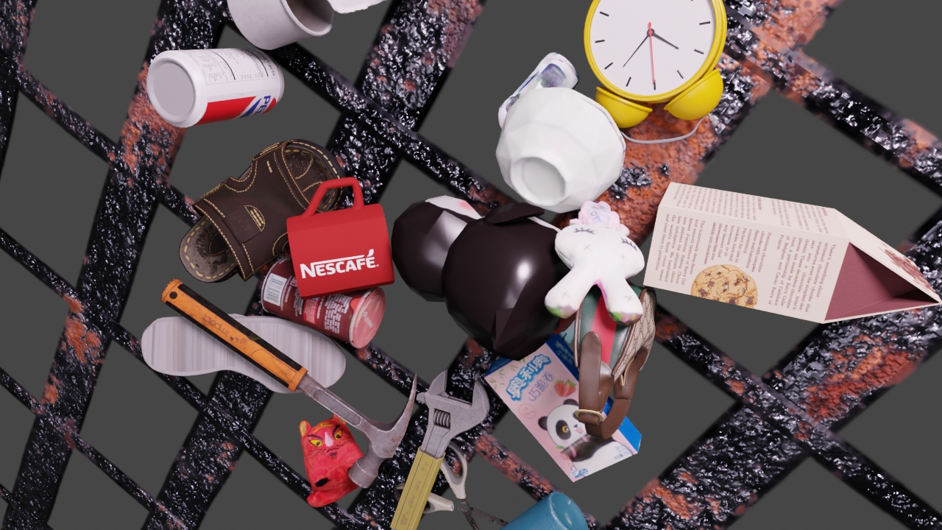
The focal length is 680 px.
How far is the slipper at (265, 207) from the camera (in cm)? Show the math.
Opposite edges: (185, 268), (333, 156)
Physical size across the view ~ 21.0 cm
Size in the image = sqrt((333 - 185)**2 + (268 - 156)**2) = 186 px
Distance from the camera = focal length * physical size / size in the image = 680 * 21.0 / 186 = 76.8 cm
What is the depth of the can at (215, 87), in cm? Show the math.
Opposite edges: (147, 90), (284, 85)
Physical size across the view ~ 13.9 cm
Size in the image = sqrt((284 - 147)**2 + (90 - 85)**2) = 137 px
Distance from the camera = focal length * physical size / size in the image = 680 * 13.9 / 137 = 69.0 cm
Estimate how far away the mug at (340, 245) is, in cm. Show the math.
Opposite edges: (328, 180), (347, 292)
Physical size across the view ~ 11.8 cm
Size in the image = sqrt((347 - 328)**2 + (292 - 180)**2) = 114 px
Distance from the camera = focal length * physical size / size in the image = 680 * 11.8 / 114 = 70.4 cm
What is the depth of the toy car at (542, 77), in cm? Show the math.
Opposite edges: (497, 112), (574, 68)
Physical size across the view ~ 8.2 cm
Size in the image = sqrt((574 - 497)**2 + (112 - 68)**2) = 89 px
Distance from the camera = focal length * physical size / size in the image = 680 * 8.2 / 89 = 62.7 cm
